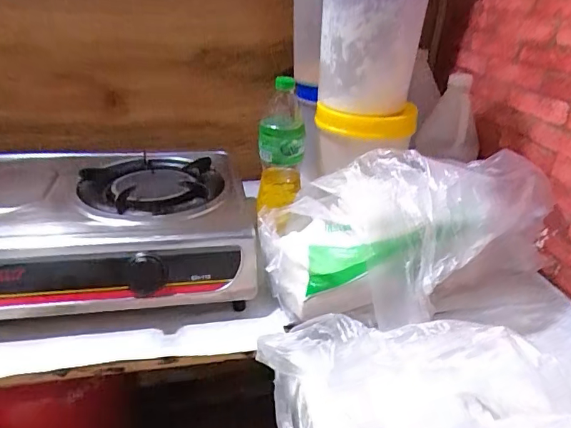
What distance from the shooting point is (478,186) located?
23.22 inches

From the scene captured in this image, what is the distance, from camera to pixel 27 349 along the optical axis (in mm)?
601

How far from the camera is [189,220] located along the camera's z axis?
2.250ft

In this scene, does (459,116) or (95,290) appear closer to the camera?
(95,290)

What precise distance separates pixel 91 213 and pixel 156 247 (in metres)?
0.131

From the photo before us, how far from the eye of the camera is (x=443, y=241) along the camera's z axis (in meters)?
0.588

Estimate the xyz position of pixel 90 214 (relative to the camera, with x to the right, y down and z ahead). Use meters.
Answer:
(-0.283, 0.000, 0.682)

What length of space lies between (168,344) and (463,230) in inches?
15.94

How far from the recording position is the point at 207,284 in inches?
24.73

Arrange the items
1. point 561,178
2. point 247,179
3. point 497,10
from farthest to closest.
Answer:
point 247,179, point 497,10, point 561,178

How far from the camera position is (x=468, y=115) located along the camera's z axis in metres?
0.809

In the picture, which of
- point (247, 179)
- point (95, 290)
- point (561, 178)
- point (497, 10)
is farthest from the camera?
point (247, 179)

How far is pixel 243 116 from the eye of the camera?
103.7cm

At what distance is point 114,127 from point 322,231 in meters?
0.651

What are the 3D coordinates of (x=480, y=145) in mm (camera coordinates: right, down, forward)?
(344, -122, 830)

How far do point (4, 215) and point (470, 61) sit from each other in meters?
0.792

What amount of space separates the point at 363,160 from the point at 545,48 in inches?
12.66

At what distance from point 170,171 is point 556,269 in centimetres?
63.1

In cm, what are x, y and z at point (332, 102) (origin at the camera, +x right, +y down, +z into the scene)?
(6.9, -16.7, 70.0)

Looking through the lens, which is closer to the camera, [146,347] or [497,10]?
[146,347]

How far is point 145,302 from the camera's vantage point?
618 mm

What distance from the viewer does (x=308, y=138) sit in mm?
748

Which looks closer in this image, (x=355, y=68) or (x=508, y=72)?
(x=355, y=68)
